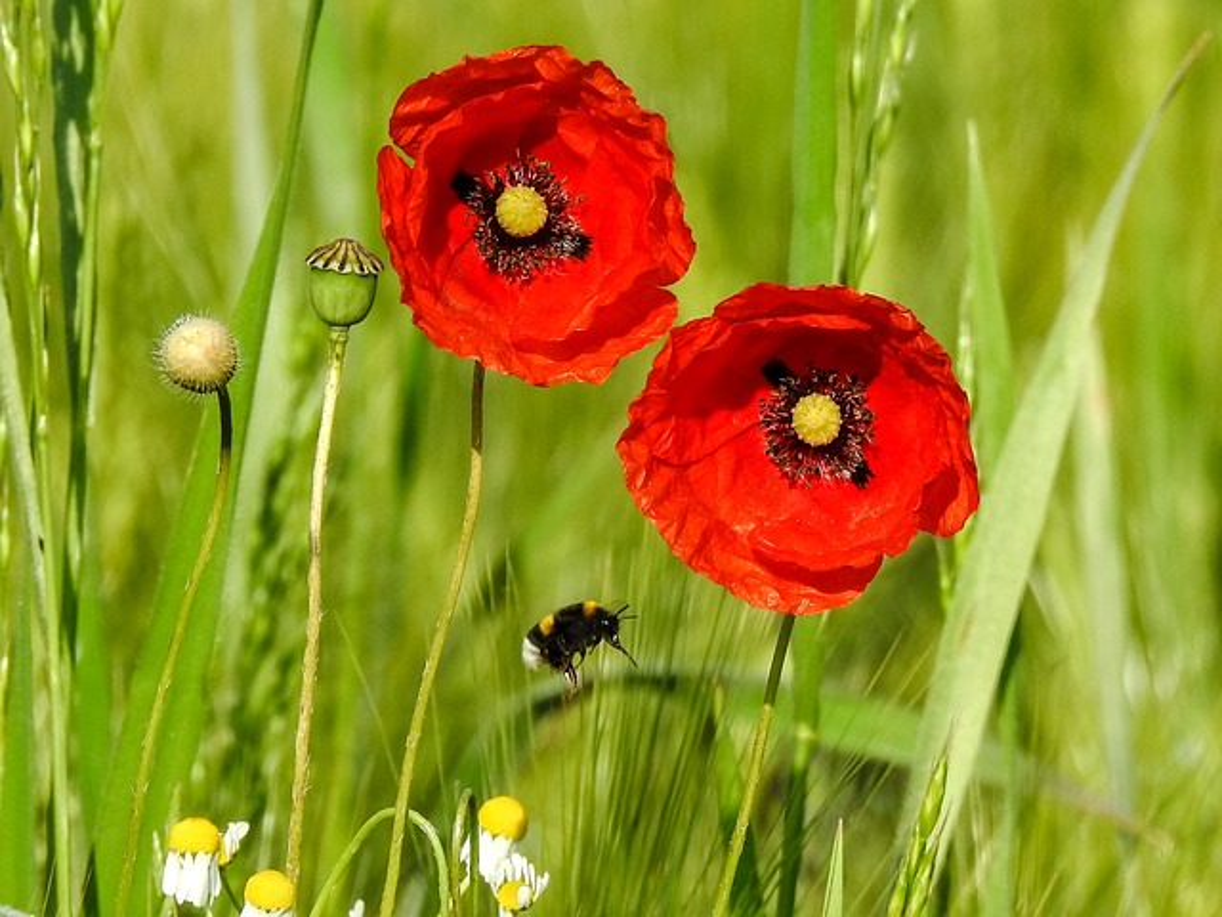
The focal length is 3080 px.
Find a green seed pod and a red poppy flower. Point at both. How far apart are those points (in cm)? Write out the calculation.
Green seed pod: at (342, 281), depth ≈ 53.7 cm
Red poppy flower: at (799, 442), depth ≈ 61.6 cm
Offset in the image plane ≈ 8.9 cm
Depth offset = 61.6 − 53.7 = 7.9 cm
Straight-line distance = √(offset in the image plane² + depth offset²) = √(8.9² + 7.9²) = 11.9 cm
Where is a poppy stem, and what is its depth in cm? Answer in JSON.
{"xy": [312, 604], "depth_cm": 54.1}
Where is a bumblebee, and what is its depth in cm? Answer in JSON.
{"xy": [571, 637], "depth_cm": 61.1}
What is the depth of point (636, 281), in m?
0.570
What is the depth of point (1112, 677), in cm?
76.2
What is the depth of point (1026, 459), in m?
0.635
